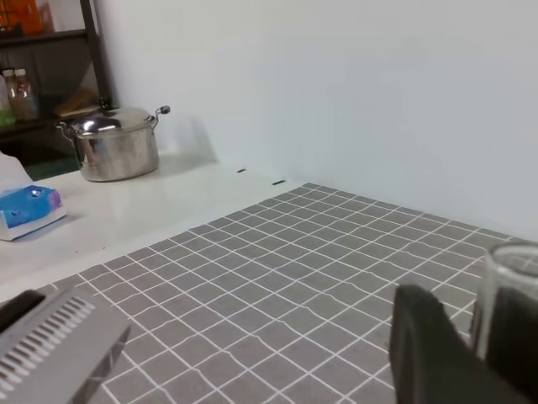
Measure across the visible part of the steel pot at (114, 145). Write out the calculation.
Actual size ≈ 16.2 cm
Edge pixels: (112, 110), (125, 178)
Size in pixels = √((125 − 112)² + (178 − 110)²) = 69 px
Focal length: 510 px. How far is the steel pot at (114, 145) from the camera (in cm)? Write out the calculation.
Distance from the camera = focal length × actual size / size in pixels = 510 × 16.2 / 69 = 119.7 cm
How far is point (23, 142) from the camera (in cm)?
182.9
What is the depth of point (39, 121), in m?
1.813
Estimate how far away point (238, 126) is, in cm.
118.6
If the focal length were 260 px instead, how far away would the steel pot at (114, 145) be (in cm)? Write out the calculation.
Distance from the camera = focal length × actual size / size in pixels = 260 × 16.2 / 69 = 61.0 cm
